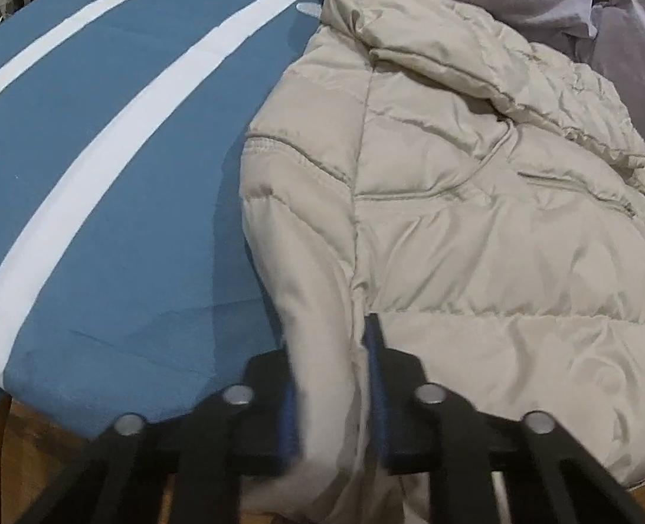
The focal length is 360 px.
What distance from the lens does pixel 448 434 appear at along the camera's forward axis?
0.07m

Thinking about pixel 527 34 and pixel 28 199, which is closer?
pixel 28 199

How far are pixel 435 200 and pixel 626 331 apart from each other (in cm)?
13.9

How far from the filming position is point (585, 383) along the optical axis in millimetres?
124

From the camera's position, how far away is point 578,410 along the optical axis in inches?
4.55

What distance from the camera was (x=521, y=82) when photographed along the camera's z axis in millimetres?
217

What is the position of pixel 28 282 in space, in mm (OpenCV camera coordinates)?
(-126, 11, 118)

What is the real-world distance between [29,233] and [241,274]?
10.5cm

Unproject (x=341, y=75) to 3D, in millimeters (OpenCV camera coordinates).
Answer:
(11, -109, 194)

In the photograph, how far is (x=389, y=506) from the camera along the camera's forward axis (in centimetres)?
9.2

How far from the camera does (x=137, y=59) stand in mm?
193

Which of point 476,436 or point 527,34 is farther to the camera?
point 527,34

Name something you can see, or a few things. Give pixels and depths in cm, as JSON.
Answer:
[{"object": "beige quilted puffer jacket", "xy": [484, 219], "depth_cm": 15.8}]

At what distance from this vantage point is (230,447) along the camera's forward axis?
0.07m

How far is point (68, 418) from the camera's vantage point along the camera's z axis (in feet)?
0.34

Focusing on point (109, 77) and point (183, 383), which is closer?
point (183, 383)

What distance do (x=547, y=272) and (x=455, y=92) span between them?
14.1cm

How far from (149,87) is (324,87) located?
0.356 feet
